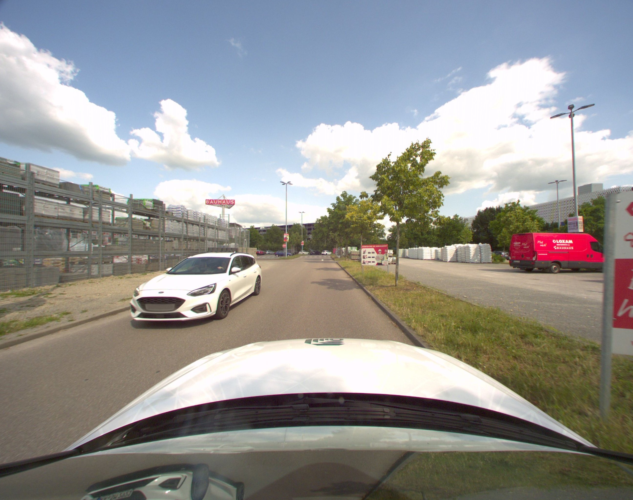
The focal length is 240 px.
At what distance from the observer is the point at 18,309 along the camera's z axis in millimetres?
5822

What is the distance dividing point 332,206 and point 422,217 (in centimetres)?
1959

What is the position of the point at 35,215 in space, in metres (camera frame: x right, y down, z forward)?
(-10.13, -1.16, 8.42)

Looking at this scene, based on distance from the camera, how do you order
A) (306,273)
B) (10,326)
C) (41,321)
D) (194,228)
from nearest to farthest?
(10,326), (41,321), (306,273), (194,228)

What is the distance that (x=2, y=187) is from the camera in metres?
8.68

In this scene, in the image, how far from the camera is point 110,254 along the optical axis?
11.5 meters

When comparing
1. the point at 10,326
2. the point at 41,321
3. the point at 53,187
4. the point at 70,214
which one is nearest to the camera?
the point at 10,326

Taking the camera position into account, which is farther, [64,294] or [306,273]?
[306,273]

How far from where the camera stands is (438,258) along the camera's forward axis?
3447cm

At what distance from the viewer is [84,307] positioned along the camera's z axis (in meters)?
6.04

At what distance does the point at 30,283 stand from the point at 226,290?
9142 millimetres

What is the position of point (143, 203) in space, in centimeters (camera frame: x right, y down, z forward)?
(-1033, -259, 1376)

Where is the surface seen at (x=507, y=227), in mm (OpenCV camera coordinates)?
(19220, -2108, 24459)

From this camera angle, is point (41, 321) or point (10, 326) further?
point (41, 321)

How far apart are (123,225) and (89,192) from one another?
2570 mm

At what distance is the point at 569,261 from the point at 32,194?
88.7 ft

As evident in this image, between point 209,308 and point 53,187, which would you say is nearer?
point 209,308

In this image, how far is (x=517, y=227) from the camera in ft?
76.4

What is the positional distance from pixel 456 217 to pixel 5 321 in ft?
264

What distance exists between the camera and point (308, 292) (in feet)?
27.5

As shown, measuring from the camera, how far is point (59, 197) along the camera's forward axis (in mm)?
10404

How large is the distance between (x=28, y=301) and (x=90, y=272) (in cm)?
494

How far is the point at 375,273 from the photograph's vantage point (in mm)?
11483
